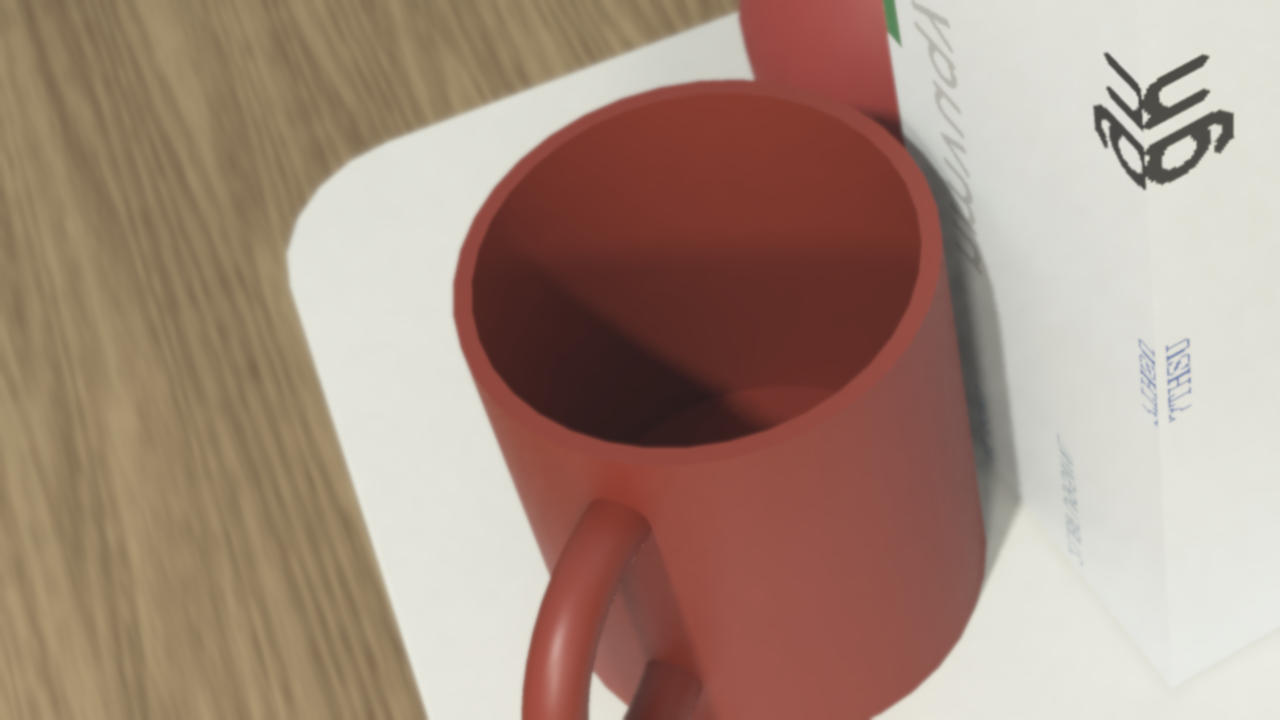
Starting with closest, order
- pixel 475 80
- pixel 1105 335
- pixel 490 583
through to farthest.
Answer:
pixel 1105 335
pixel 490 583
pixel 475 80

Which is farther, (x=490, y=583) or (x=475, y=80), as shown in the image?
(x=475, y=80)

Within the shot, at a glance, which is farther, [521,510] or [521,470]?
[521,510]

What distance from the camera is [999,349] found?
0.42m

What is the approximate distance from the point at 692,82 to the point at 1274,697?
5.36 inches

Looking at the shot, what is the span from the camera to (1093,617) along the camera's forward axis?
0.44 m

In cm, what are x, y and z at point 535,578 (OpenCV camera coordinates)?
(-1.8, 3.9, 46.5)

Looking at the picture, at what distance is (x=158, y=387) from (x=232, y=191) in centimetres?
9.1

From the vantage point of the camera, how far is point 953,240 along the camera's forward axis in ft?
1.37

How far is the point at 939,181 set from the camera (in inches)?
16.11

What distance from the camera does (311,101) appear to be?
1.00 m

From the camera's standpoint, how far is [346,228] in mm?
524

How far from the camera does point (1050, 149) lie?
35.6cm

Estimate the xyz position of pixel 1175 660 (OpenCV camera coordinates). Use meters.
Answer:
(0.086, 0.048, 0.422)

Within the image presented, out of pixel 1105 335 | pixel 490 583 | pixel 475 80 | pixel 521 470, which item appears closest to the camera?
pixel 1105 335

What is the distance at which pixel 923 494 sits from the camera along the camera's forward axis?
1.326 feet

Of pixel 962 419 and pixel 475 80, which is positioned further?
pixel 475 80

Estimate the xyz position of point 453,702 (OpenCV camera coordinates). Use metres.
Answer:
(-0.032, 0.059, 0.453)

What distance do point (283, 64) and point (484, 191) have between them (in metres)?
0.51

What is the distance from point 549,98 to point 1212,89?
0.758ft

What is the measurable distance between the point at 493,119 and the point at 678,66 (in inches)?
1.54

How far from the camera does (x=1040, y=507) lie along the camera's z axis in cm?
44.7

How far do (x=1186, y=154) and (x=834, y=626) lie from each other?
11.2 centimetres
